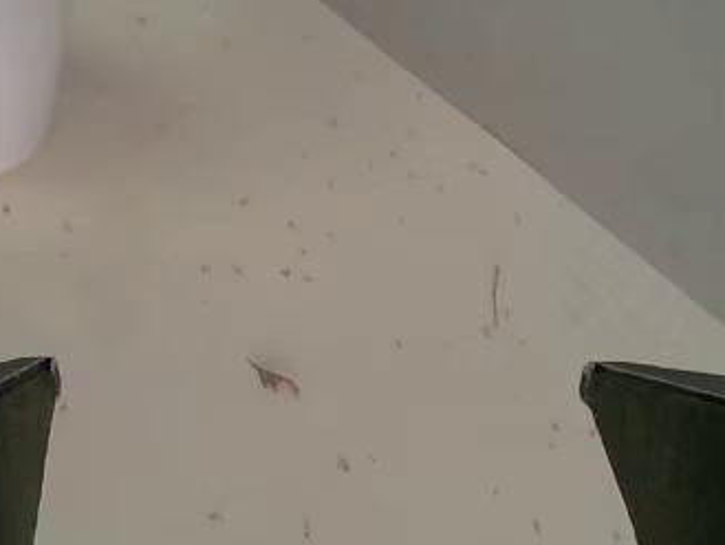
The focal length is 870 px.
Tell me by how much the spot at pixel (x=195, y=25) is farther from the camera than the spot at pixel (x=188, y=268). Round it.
9 cm
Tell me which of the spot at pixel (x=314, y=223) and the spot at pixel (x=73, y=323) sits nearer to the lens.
the spot at pixel (x=73, y=323)
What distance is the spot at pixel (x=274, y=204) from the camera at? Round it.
35 cm
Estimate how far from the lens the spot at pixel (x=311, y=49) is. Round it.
43 cm
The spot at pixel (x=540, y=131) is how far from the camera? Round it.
46 cm
